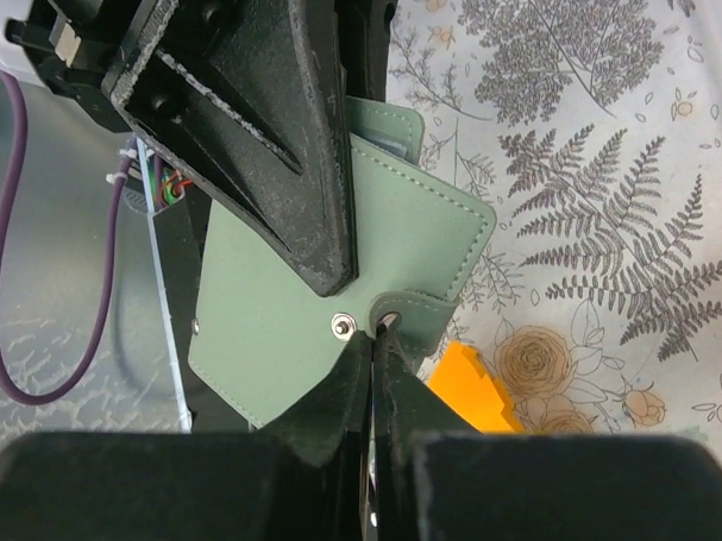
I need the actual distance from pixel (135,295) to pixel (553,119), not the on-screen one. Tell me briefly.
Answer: approx 34.0 cm
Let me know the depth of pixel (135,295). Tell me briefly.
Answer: Looks like 42.2 cm.
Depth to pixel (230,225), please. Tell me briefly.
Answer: Around 17.2 cm.
